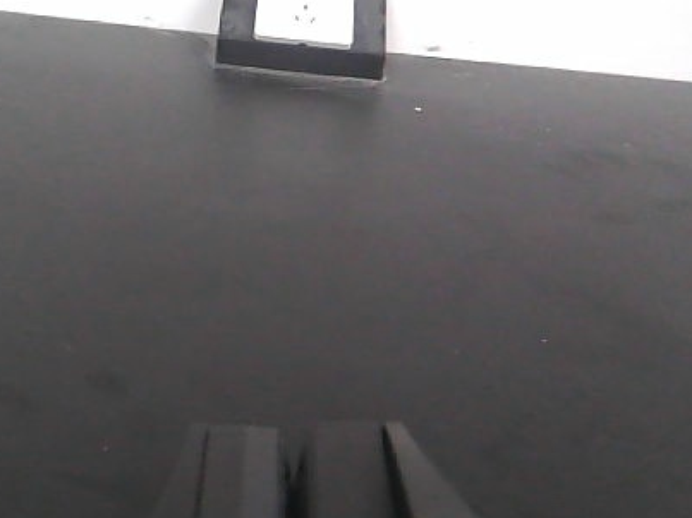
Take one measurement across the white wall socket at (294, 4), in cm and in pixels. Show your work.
True size ≈ 8.3 cm
Endpoints: (258, 1), (352, 11)
Size in the image = √((352 − 258)² + (11 − 1)²) = 95 px
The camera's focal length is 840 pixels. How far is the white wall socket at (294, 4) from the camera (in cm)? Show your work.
Distance from the camera = focal length × true size ÷ size in the image = 840 × 8.3 ÷ 95 = 73.4 cm
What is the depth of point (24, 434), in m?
0.330
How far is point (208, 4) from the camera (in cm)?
80.0
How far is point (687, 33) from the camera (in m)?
0.813
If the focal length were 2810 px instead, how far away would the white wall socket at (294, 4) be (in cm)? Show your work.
Distance from the camera = focal length × true size ÷ size in the image = 2810 × 8.3 ÷ 95 = 245.5 cm
